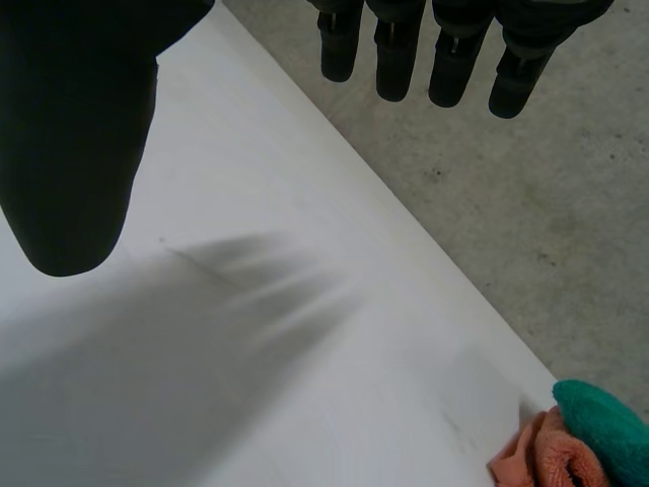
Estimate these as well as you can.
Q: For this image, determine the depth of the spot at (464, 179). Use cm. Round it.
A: about 63 cm
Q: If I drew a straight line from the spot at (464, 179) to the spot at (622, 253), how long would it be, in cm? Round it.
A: about 24 cm
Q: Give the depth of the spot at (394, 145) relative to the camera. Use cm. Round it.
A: about 68 cm
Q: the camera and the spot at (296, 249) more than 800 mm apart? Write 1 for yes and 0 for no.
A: 0
